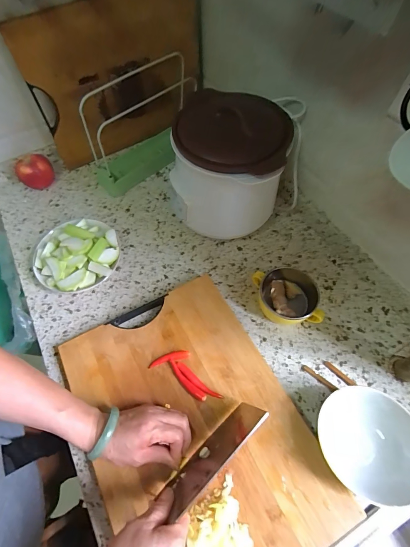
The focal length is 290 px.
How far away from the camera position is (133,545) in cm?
28.0

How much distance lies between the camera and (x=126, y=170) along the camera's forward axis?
706 mm

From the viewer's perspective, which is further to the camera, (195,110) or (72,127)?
(72,127)

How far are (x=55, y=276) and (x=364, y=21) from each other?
55.6cm

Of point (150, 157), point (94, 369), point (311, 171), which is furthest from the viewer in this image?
point (150, 157)

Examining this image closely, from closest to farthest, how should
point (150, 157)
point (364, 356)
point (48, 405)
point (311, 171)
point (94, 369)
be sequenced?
point (48, 405)
point (94, 369)
point (364, 356)
point (311, 171)
point (150, 157)

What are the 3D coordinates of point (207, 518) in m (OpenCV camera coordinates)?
(0.001, 0.302, 0.371)

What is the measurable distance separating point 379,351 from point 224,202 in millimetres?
361

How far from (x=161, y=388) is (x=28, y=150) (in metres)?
0.64

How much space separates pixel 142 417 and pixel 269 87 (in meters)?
0.74

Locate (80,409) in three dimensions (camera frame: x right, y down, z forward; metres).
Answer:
(-0.165, 0.178, 0.376)

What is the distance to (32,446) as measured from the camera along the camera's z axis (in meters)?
0.38

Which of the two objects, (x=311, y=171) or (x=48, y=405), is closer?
(x=48, y=405)

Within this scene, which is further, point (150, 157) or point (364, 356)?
point (150, 157)

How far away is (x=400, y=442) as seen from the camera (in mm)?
402

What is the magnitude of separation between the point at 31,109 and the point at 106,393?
1.995 feet

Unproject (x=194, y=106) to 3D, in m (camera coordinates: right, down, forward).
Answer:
(-0.021, -0.283, 0.489)

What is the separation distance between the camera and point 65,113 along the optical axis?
618mm

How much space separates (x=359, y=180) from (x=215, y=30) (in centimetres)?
44.4

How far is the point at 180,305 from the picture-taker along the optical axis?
51.9 cm

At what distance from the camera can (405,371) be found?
0.48 meters

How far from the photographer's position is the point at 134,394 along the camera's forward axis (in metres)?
0.45

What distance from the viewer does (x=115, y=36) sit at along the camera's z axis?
1.833ft
